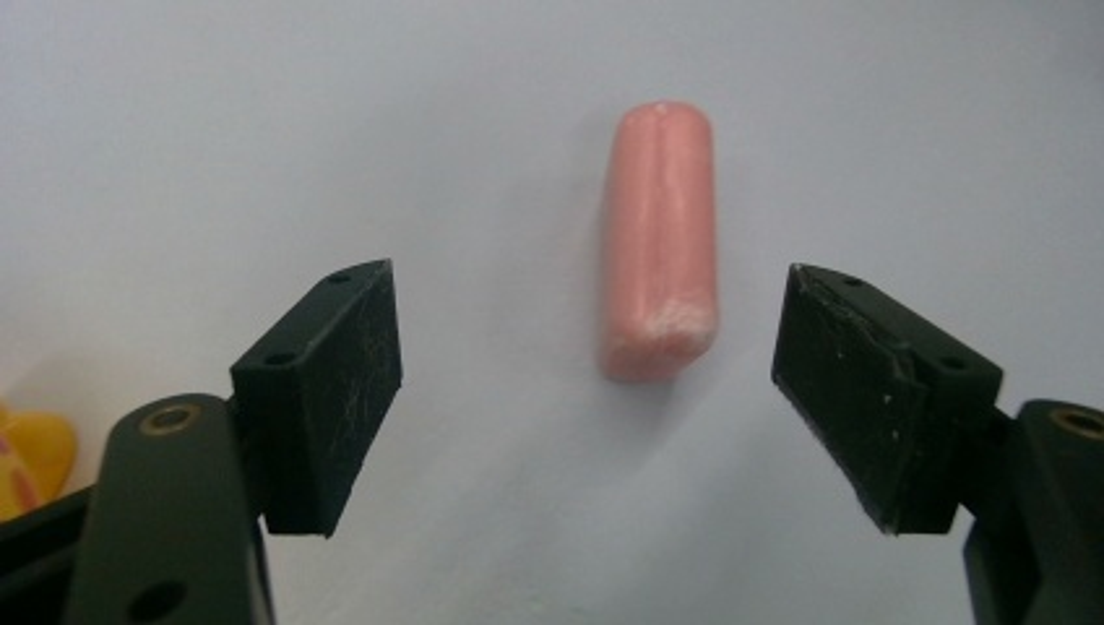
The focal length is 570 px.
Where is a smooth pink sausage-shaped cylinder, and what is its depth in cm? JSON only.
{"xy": [660, 316], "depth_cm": 14.9}
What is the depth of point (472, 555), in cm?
18.0
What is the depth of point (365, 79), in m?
0.235
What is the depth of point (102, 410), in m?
0.194
